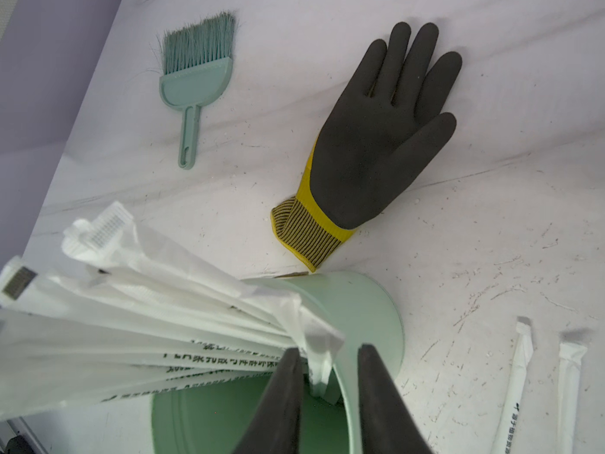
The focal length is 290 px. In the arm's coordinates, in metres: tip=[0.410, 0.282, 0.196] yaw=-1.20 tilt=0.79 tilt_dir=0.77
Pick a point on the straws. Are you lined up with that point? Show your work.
Straws: pixel (142, 339)
Where the gripper would land if lowered vertically: (402, 309)
Offset right in the image: about -0.081 m
Offset up in the image: about 0.001 m
Image right, in the arm's axes = (cos(yaw), sin(yaw)) = (cos(-1.20), sin(-1.20)) = (0.362, -0.932)
Image up, in the arm's axes = (-sin(yaw), cos(yaw)) = (0.932, 0.362)
Move = offset right * image right + offset up * image up = -0.081 * (0.362, -0.932) + 0.001 * (0.932, 0.362) = (-0.028, 0.076) m
Goal = tip + move = (0.410, 0.282) + (-0.028, 0.076) = (0.382, 0.358) m
Length of the move = sqrt((-0.028)^2 + 0.076^2) = 0.081 m
Lined up (within 0.02 m)? 0.081 >= 0.02, so no
